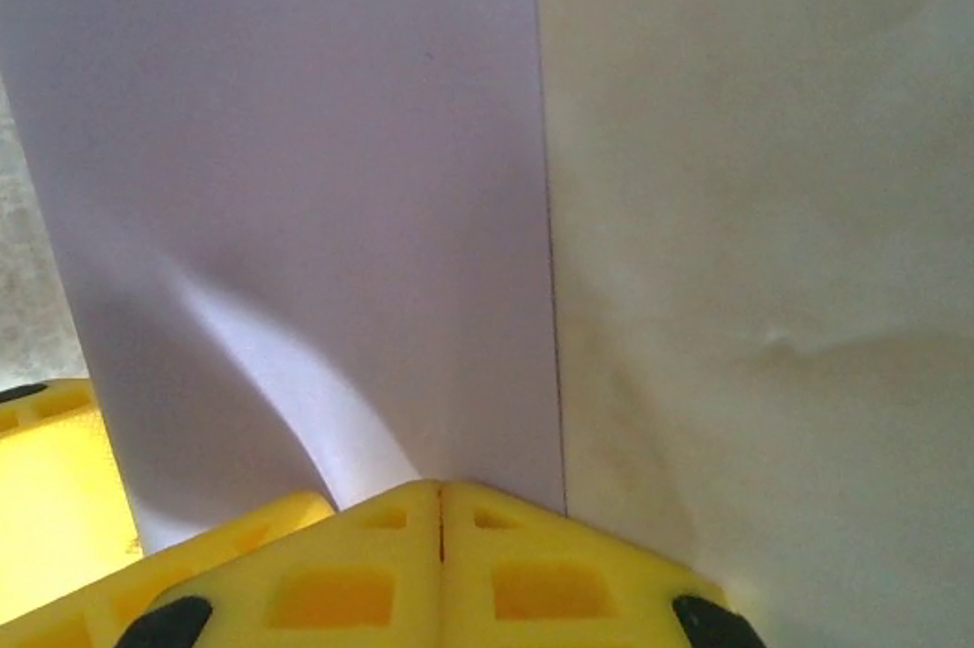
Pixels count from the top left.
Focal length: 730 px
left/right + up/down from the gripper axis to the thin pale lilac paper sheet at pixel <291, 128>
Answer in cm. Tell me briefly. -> Shift 1.8cm to the left and 4.7cm up.
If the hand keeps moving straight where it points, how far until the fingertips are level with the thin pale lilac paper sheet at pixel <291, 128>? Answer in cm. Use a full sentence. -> Depth-wise, along the approach, the thin pale lilac paper sheet at pixel <291, 128> lies in front of the fingers by 1.8cm.
